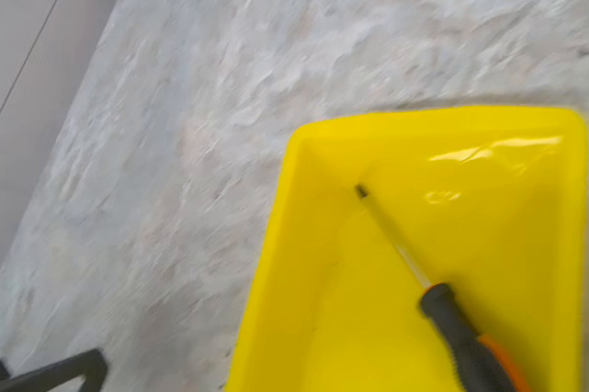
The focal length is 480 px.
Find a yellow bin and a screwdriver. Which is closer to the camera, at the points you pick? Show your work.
Yellow bin: at (268, 313), depth ≈ 29.7 cm
Screwdriver: at (474, 355), depth ≈ 26.8 cm
Depths: 26.8 < 29.7
Closer to the camera: screwdriver
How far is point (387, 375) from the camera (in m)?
0.301
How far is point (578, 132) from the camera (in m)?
0.261
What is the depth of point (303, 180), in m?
0.327
